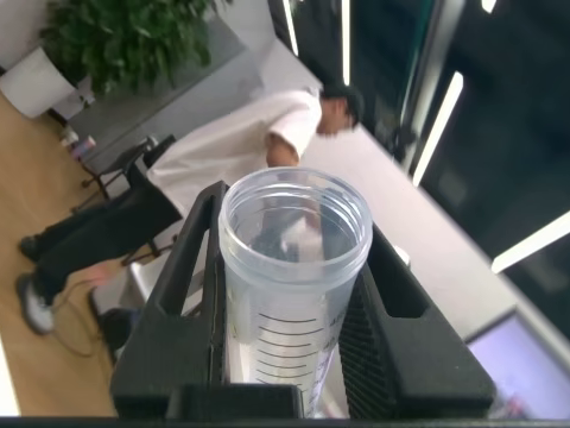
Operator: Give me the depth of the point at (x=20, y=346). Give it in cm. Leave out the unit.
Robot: 129.6
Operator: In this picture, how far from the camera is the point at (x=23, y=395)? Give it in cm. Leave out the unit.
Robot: 118.1
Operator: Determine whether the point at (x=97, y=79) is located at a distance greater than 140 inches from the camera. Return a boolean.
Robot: False
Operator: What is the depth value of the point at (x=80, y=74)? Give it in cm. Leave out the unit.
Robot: 276.1
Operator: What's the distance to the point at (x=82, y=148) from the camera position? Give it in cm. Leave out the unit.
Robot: 300.6
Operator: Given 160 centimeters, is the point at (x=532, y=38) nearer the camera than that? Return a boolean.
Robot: False
